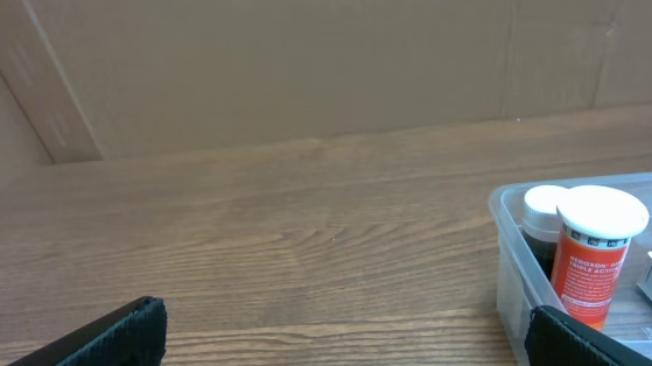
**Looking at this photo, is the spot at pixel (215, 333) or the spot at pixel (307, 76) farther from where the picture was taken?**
The spot at pixel (307, 76)

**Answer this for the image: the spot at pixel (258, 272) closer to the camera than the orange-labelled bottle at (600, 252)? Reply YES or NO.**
NO

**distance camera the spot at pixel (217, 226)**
440 mm

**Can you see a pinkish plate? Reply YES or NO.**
NO

